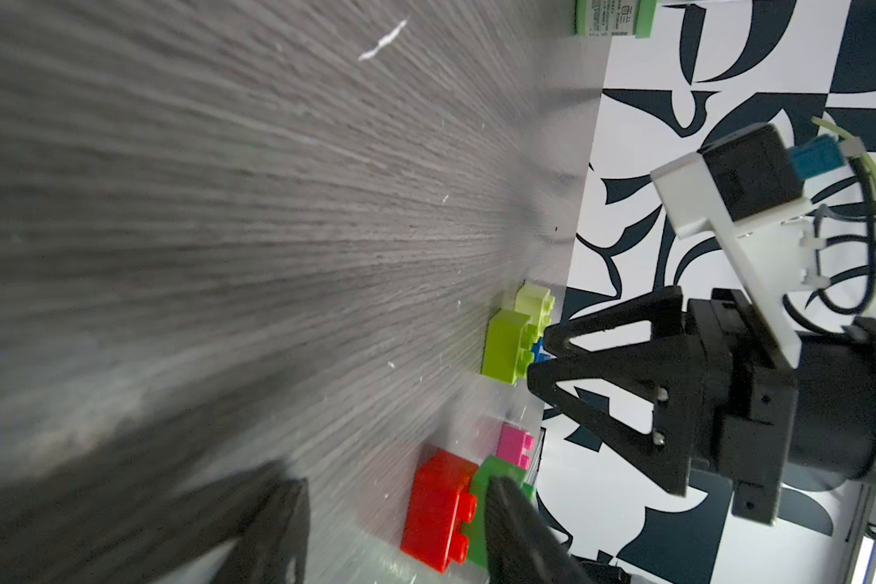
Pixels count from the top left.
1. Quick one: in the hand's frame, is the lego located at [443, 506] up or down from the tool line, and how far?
down by 6.6 cm
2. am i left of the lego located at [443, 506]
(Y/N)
Y
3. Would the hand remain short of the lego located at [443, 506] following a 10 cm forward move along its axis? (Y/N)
N
